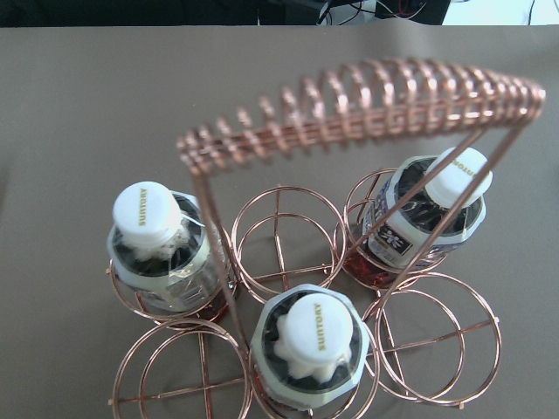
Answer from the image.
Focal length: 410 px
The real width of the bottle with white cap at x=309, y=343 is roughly 6.2 centimetres.
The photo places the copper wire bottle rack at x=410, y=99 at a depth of 9.5 centimetres.
